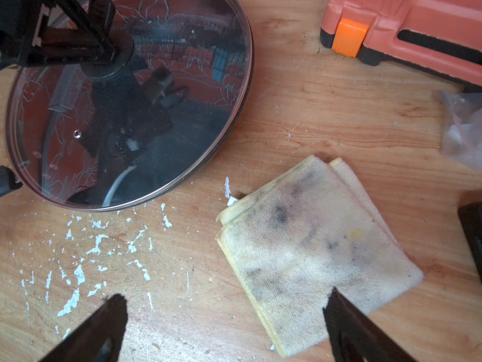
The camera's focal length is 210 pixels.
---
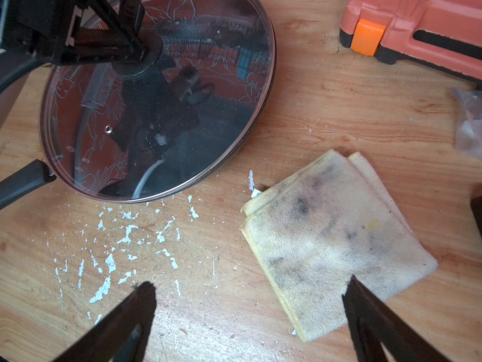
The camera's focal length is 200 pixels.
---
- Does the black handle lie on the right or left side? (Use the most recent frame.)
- Left.
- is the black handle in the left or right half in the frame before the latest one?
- Left.
